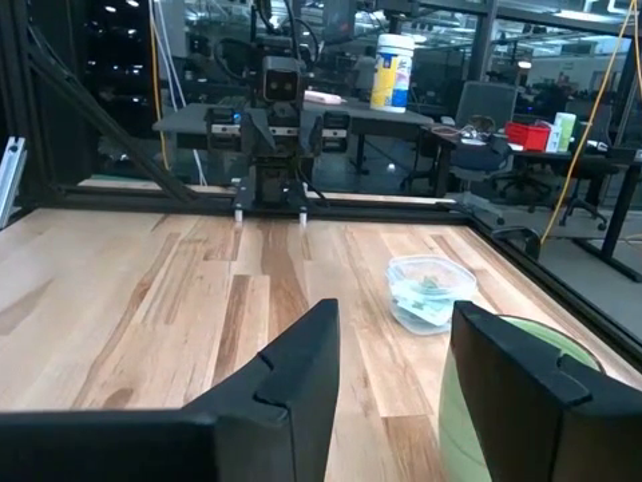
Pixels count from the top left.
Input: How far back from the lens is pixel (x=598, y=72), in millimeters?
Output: About 3383 mm from the camera.
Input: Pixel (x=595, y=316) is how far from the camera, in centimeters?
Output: It's roughly 47.5 cm from the lens.
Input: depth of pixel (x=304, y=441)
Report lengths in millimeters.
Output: 69 mm from the camera.
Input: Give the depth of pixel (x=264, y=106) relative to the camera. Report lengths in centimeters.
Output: Looks like 55.3 cm.
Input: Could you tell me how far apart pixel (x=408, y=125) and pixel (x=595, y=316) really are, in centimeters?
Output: 86.0 cm
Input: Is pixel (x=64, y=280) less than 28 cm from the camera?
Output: No.
